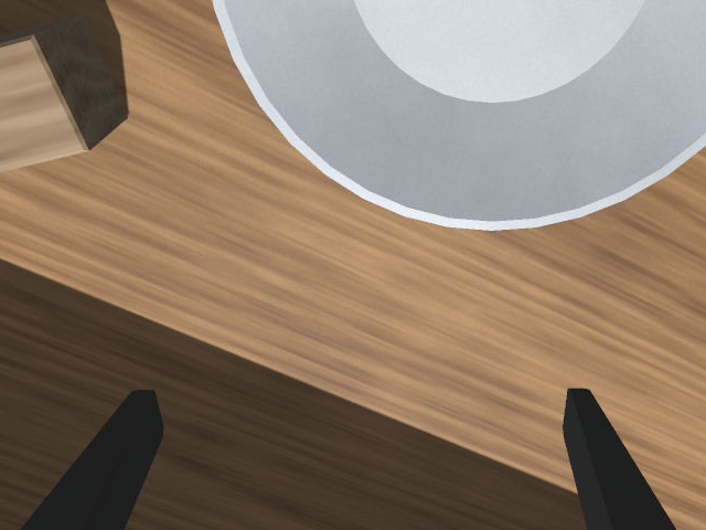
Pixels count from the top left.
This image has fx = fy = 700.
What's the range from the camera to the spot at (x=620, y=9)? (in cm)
19.1 cm
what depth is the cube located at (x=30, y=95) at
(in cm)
18.8 cm
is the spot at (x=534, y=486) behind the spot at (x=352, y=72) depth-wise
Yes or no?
Yes
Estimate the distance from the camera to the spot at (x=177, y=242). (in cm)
24.3 cm
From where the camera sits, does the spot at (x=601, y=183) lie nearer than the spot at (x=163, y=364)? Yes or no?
Yes
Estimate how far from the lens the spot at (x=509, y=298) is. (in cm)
24.4 cm
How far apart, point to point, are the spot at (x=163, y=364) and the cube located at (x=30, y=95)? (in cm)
11.6 cm
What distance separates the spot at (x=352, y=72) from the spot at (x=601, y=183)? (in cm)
7.9 cm
